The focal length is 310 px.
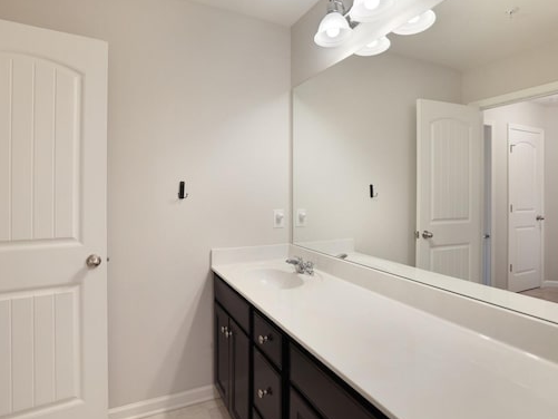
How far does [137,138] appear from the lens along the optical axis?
170 cm

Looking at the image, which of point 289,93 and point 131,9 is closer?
point 131,9

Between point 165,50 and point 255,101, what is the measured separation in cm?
62

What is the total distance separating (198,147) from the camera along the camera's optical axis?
186cm

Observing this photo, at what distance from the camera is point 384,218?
63.1 inches

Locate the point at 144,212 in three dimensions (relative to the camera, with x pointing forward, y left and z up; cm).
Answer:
(173, 78, -1)

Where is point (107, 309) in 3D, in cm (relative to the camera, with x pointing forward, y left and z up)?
(163, 93, -54)

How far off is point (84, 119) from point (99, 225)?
20.7 inches

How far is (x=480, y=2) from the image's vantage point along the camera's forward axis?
1.10 metres

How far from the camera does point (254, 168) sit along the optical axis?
2.04m

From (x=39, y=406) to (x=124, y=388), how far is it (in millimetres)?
408

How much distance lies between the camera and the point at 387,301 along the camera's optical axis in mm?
1393

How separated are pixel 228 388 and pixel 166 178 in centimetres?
121

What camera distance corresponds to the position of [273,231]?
2.14m

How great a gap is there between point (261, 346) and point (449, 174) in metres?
1.04

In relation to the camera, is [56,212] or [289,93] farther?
[289,93]

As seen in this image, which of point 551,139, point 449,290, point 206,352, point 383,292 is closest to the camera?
point 551,139

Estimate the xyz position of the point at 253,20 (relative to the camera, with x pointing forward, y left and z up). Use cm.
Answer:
(199, 17, 125)

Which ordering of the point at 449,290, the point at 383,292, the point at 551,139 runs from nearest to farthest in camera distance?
the point at 551,139 → the point at 449,290 → the point at 383,292

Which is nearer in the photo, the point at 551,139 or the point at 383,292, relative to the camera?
the point at 551,139

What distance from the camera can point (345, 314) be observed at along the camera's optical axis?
4.06 feet

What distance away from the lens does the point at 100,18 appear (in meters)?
1.59

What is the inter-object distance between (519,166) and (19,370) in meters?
2.21
